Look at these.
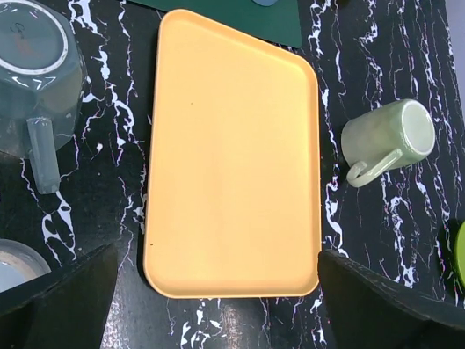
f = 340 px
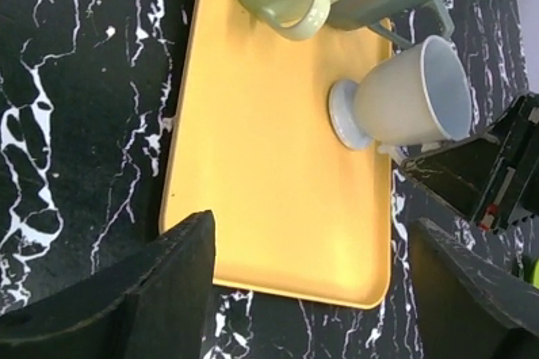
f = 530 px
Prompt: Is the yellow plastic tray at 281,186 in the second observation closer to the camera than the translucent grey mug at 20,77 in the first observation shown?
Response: no

